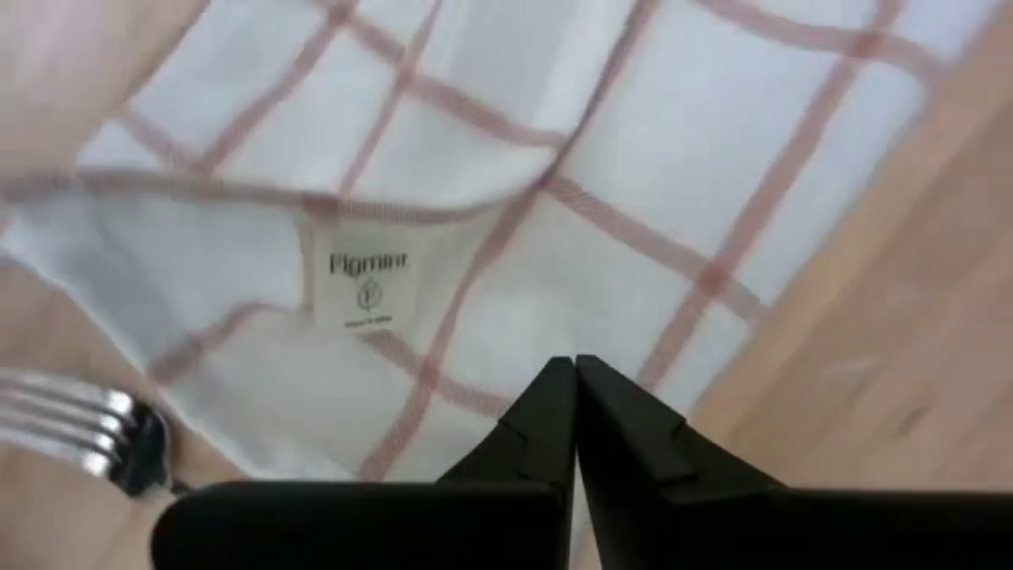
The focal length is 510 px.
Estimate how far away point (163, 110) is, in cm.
16.6
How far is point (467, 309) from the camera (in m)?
0.150
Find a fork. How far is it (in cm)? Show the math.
Position in the image: (87, 431)
Edges: (74, 465), (108, 386)
Size in pixels = sqrt((108 - 74)^2 + (465 - 386)^2) = 86 px
Real size: about 2.7 cm
Depth = focal length * real size / size in pixels = 510 * 2.7 / 86 = 16.0 cm
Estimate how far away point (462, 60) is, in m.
0.151
